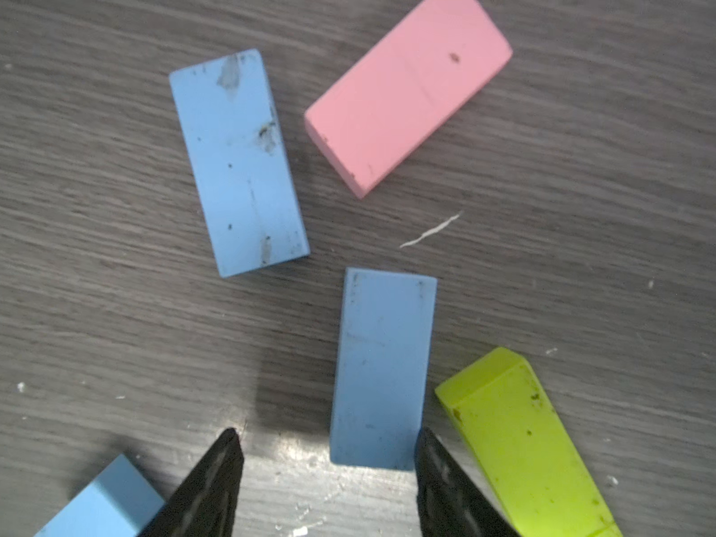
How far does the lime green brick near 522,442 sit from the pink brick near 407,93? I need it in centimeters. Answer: Looks like 11 centimeters.
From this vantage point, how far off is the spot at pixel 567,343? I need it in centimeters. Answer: It's about 12 centimeters away.
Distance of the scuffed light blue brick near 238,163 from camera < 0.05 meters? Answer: No.
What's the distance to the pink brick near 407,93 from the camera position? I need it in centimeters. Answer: It's about 9 centimeters away.
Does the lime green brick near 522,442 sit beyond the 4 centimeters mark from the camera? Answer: Yes.
